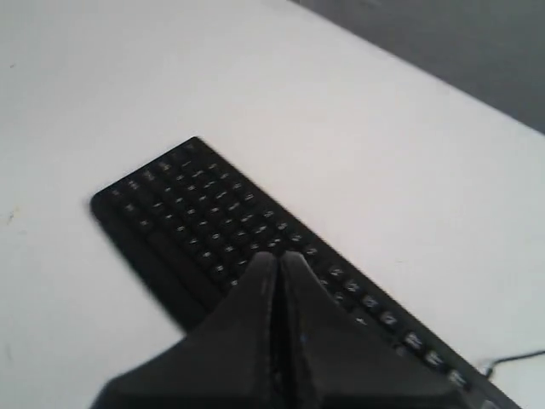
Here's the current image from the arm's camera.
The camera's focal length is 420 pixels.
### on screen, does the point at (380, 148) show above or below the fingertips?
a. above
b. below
a. above

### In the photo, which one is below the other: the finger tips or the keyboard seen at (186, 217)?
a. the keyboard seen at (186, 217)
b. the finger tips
b. the finger tips

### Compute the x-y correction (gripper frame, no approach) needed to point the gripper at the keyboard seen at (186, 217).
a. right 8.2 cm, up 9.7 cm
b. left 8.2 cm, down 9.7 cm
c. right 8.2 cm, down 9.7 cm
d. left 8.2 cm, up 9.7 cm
b. left 8.2 cm, down 9.7 cm

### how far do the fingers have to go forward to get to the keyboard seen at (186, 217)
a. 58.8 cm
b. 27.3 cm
b. 27.3 cm

